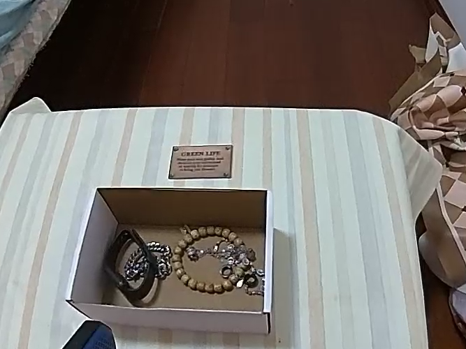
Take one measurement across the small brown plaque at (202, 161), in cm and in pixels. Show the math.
Real size ≈ 7.4 cm
Edges: (171, 162), (232, 161)
Size in the image = √((232 - 171)² + (162 - 161)²) = 61 px
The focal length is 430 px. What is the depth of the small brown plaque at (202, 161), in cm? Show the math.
Distance = focal length · real size / size in the image = 430 · 7.4 / 61 = 52.2 cm
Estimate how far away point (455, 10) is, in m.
1.26
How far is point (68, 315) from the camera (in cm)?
39.8
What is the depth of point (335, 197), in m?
0.49
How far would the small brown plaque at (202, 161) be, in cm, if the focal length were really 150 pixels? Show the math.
Distance = focal length · real size / size in the image = 150 · 7.4 / 61 = 18.2 cm
